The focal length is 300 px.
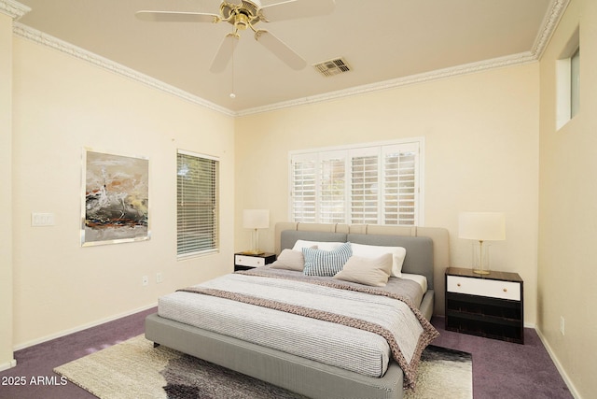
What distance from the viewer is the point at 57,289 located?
312 cm

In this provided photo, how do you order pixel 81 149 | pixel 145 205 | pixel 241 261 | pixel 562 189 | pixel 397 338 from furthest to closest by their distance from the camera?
pixel 241 261 → pixel 145 205 → pixel 81 149 → pixel 562 189 → pixel 397 338

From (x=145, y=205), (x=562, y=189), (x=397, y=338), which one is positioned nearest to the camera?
(x=397, y=338)

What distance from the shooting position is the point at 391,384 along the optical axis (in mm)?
1766

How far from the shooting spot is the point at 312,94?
4.60 meters

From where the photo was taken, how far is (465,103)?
370 centimetres

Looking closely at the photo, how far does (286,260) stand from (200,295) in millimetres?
1250

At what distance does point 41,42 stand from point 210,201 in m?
2.83

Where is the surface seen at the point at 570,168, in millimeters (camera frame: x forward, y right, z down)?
(2408, 2149, -243)

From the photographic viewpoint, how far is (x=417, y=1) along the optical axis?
2.50 meters

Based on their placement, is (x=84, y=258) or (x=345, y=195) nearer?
(x=84, y=258)

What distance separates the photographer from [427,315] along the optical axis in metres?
3.10

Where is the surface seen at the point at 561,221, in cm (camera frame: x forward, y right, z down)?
(260, 224, 19)

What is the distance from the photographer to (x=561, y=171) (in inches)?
103

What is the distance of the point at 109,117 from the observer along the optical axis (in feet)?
11.9

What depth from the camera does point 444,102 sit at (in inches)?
150

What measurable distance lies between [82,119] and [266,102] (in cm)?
253

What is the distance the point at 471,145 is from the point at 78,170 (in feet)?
14.7

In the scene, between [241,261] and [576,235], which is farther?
[241,261]

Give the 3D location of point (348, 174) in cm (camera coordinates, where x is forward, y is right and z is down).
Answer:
(438, 72, -36)

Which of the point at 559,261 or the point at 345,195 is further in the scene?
the point at 345,195

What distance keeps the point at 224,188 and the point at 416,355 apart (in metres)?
3.93

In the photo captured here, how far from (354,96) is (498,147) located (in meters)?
1.95
